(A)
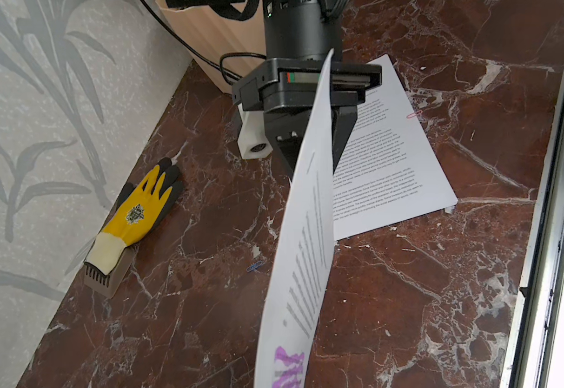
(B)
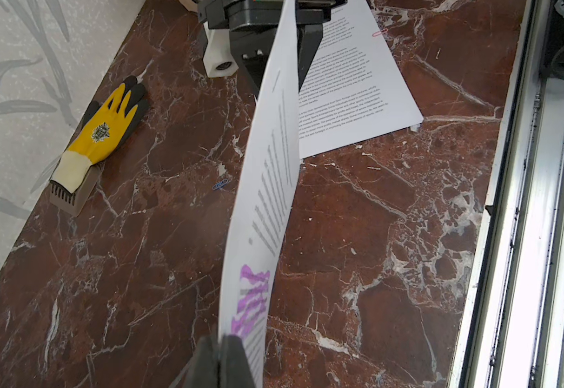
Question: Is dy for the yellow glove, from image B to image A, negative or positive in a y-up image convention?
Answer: negative

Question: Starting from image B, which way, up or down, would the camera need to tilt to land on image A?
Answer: up

